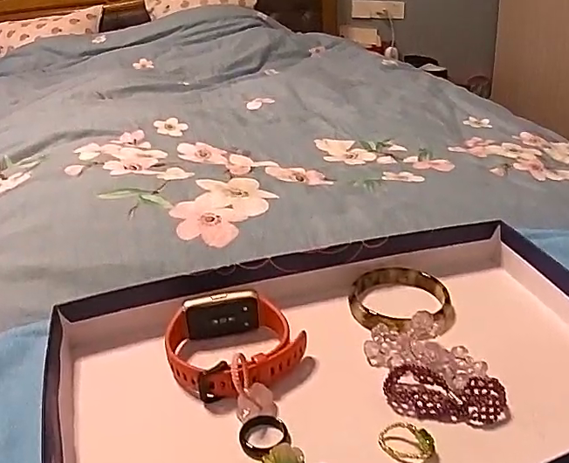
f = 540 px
Question: What's the straight distance from the spot at pixel (559, 435) over to the spot at pixel (62, 238), in cm? A rough figure will do. Tell me briefly.
Answer: Just about 47 centimeters.

Question: Does the spot at pixel (497, 84) or the spot at pixel (62, 238) sit farther from the camera? Tell me briefly.
Answer: The spot at pixel (497, 84), it's more distant.

Question: Where along the depth axis is the spot at pixel (231, 171), counting from the camera, in cm? A rough figure will do. Tell me briefly.
Answer: Depth: 69 centimeters.

Question: If you measured straight from the spot at pixel (251, 53) to the spot at pixel (485, 170) with a ruler, what would you get, in cm? A rough figure will do. Tell me briefly.
Answer: approx 109 centimeters

